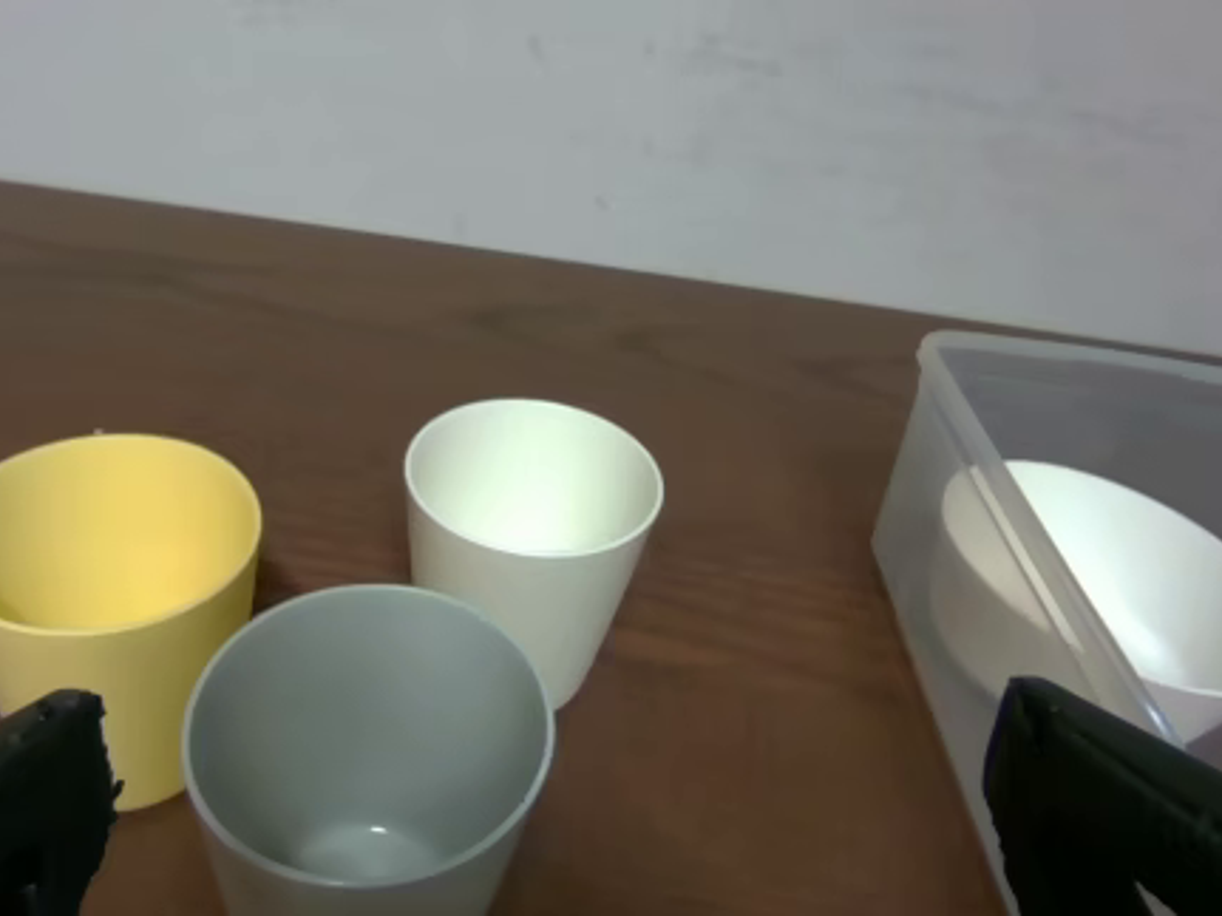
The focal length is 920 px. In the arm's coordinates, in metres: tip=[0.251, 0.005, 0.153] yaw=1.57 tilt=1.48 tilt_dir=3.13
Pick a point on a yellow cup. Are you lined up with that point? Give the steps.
Yellow cup: pixel (100, 534)
Going straight down, the gripper lands: below the picture
Offset right in the picture ≈ -0.110 m
Offset up in the picture ≈ 0.145 m
Picture right, in the arm's axes = (cos(yaw), sin(yaw)) = (cos(1.57), sin(1.57)) = (0.001, 1.000)
Picture up, in the arm's axes = (-sin(yaw), cos(yaw)) = (-1.000, 0.001)
Move = offset right * picture right + offset up * picture up = -0.110 * (0.001, 1.000) + 0.145 * (-1.000, 0.001) = (-0.145, -0.110) m
Goal = tip + move = (0.251, 0.005) + (-0.145, -0.110) = (0.106, -0.105) m
Length of the move = sqrt((-0.145)^2 + (-0.110)^2) = 0.182 m
Lined up (within 0.02 m)? 0.182 >= 0.02, so no
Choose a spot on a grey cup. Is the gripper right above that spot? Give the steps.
Grey cup: pixel (370, 718)
Going straight down, the gripper lands: below the picture
Offset right in the picture ≈ -0.023 m
Offset up in the picture ≈ 0.098 m
Picture right, in the arm's axes = (cos(yaw), sin(yaw)) = (cos(1.57), sin(1.57)) = (0.001, 1.000)
Picture up, in the arm's axes = (-sin(yaw), cos(yaw)) = (-1.000, 0.001)
Move = offset right * picture right + offset up * picture up = -0.023 * (0.001, 1.000) + 0.098 * (-1.000, 0.001) = (-0.098, -0.023) m
Goal = tip + move = (0.251, 0.005) + (-0.098, -0.023) = (0.153, -0.018) m
Length of the move = sqrt((-0.098)^2 + (-0.023)^2) = 0.101 m
Lined up (within 0.02 m)? 0.101 >= 0.02, so no
